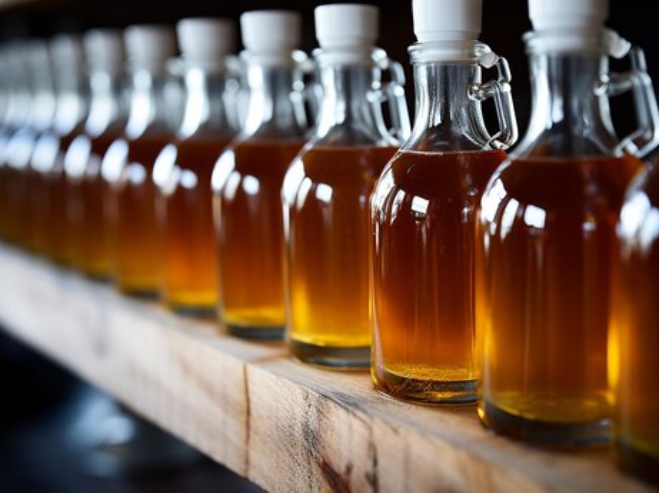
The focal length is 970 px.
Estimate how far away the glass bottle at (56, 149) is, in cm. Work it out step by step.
Edge pixels: (72, 35), (44, 254)
True span ≈ 23.2 cm
Span in the image = √((72 - 44)² + (254 - 35)²) = 221 px
Distance = focal length · true span / span in the image = 970 · 23.2 / 221 = 101.8 cm
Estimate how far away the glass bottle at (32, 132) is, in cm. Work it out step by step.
Edge pixels: (41, 42), (17, 241)
True span ≈ 22.8 cm
Span in the image = √((41 - 17)² + (241 - 42)²) = 200 px
Distance = focal length · true span / span in the image = 970 · 22.8 / 200 = 110.6 cm
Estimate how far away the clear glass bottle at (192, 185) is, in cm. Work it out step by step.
Edge pixels: (209, 18), (177, 310)
True span ≈ 22.4 cm
Span in the image = √((209 - 177)² + (310 - 18)²) = 294 px
Distance = focal length · true span / span in the image = 970 · 22.4 / 294 = 73.9 cm
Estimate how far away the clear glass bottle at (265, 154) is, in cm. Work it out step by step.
Edge pixels: (275, 9), (238, 336)
True span ≈ 22.4 cm
Span in the image = √((275 - 238)² + (336 - 9)²) = 329 px
Distance = focal length · true span / span in the image = 970 · 22.4 / 329 = 66.0 cm
